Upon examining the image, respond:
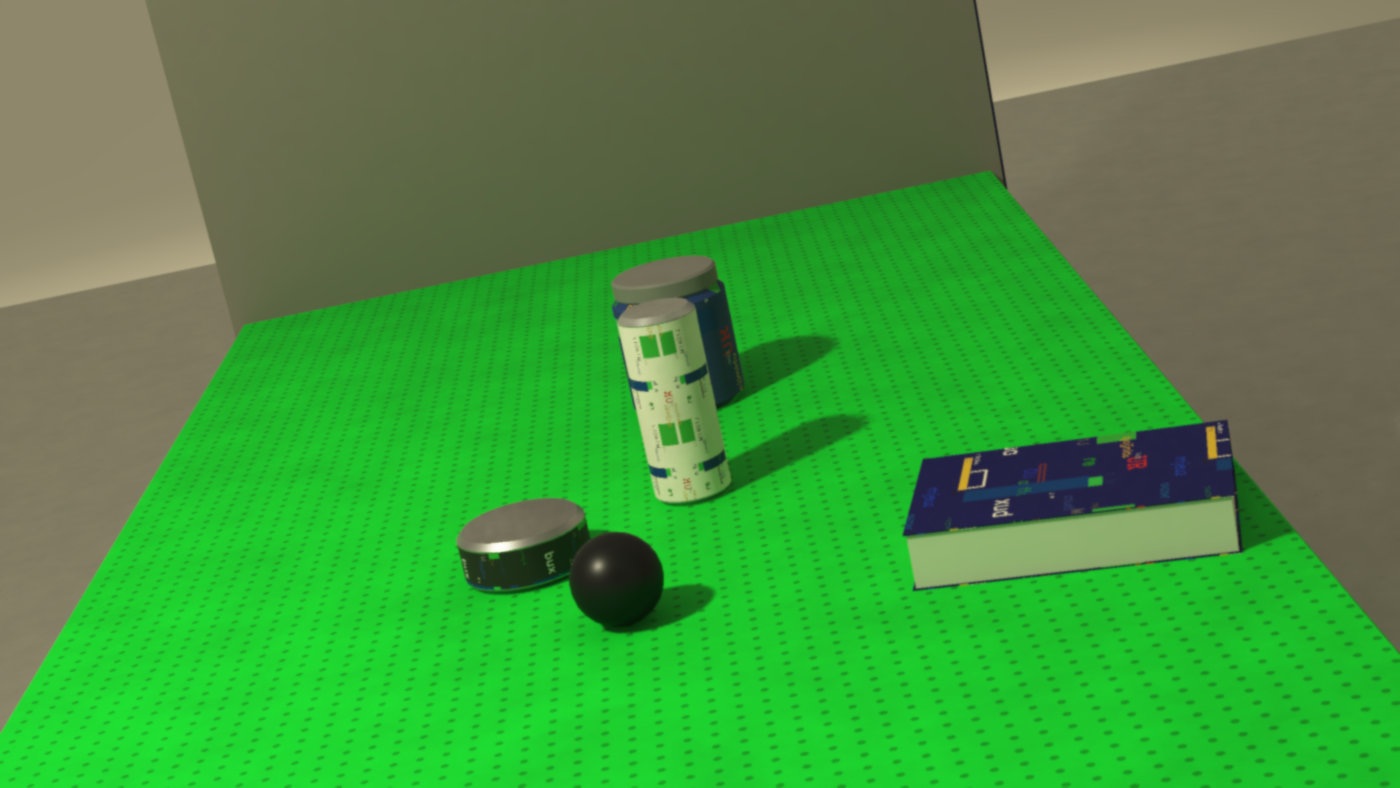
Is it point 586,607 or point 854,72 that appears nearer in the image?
point 586,607

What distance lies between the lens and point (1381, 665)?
1.141 metres

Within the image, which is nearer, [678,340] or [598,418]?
[678,340]

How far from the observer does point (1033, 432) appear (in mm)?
1576

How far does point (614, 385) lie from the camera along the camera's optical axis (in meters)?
1.895

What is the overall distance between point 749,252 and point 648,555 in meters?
0.906

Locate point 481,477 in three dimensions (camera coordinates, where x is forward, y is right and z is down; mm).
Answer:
(1730, -162, 62)

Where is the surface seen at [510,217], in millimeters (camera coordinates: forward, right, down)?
(2370, -193, -180)

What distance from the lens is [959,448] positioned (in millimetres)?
1575

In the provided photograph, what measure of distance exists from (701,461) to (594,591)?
0.732ft

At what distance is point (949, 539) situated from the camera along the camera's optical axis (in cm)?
133.9

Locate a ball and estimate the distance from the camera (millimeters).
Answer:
(616,579), 1358 millimeters

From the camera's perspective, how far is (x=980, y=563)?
1.340 metres

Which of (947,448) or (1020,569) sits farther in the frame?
(947,448)

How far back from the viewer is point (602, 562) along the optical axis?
4.469 ft

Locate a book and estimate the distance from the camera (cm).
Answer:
[1074,506], 133.0 cm

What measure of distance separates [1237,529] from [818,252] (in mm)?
897

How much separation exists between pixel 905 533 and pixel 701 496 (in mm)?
255

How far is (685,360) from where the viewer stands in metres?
1.546
